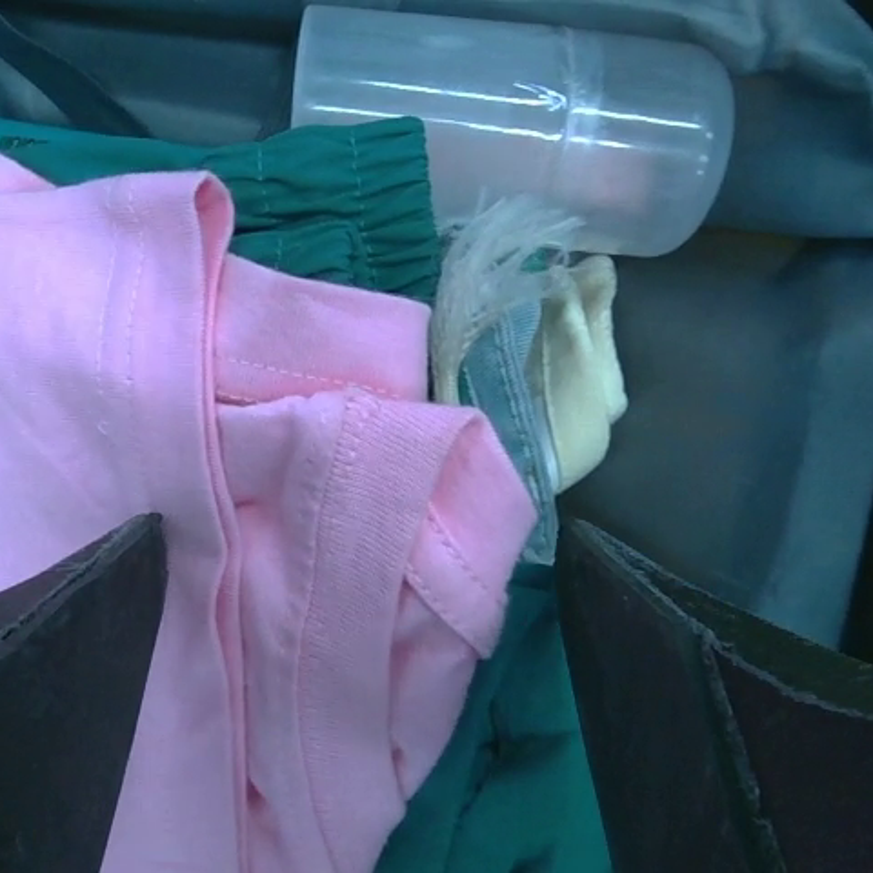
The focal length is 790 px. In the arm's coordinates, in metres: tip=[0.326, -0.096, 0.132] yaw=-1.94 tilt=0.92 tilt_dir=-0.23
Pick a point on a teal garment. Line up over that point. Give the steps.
Teal garment: pixel (504, 808)
Going straight down, the gripper lands at: (359, 535)
Offset right in the image ≈ 0.028 m
Offset up in the image ≈ -0.055 m
Image right, in the arm's axes = (cos(yaw), sin(yaw)) = (cos(-1.94), sin(-1.94)) = (-0.361, -0.933)
Image up, in the arm's axes = (-sin(yaw), cos(yaw)) = (0.933, -0.361)
Move = offset right × image right + offset up × image up = 0.028 × (-0.361, -0.933) + (-0.055) × (0.933, -0.361) = (-0.061, -0.006) m
New position = tip + move = (0.326, -0.096) + (-0.061, -0.006) = (0.265, -0.102) m
Length of the move = √((-0.061)² + (-0.006)²) = 0.061 m
Lined up already (within 0.02 m)? 0.061 ≥ 0.02, so no
